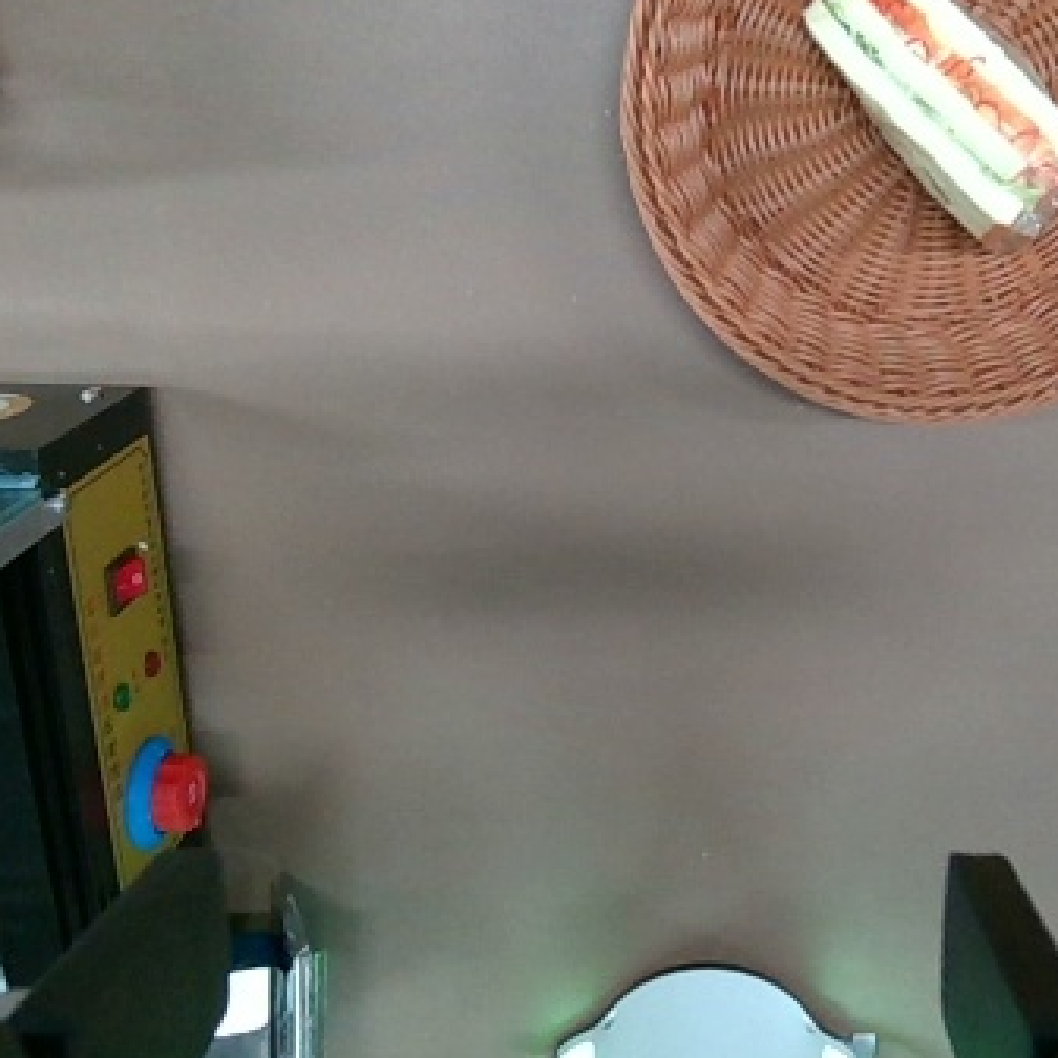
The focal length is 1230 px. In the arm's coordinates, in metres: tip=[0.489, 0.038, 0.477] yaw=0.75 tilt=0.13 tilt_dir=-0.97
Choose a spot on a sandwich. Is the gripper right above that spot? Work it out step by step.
Sandwich: pixel (949, 89)
Where the gripper would land: (674, 308)
Error right in the image ≈ 0.116 m
Error up in the image ≈ 0.104 m
Image right, in the arm's axes = (cos(yaw), sin(yaw)) = (cos(0.75), sin(0.75)) = (0.732, 0.682)
Image up, in the arm's axes = (-sin(yaw), cos(yaw)) = (-0.682, 0.732)
Move = error right * image right + error up * image up = 0.116 * (0.732, 0.682) + 0.104 * (-0.682, 0.732) = (0.014, 0.155) m
New position = tip + move = (0.489, 0.038) + (0.014, 0.155) = (0.503, 0.193) m
Length of the move = sqrt(0.014^2 + 0.155^2) = 0.156 m
Lined up (within 0.02 m)? 0.156 >= 0.02, so no
